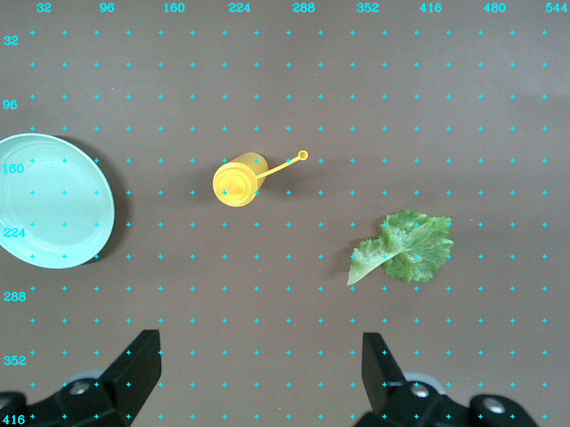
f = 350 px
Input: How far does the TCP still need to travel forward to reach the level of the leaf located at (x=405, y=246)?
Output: 33.1cm
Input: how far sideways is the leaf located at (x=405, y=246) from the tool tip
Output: right 18.5cm
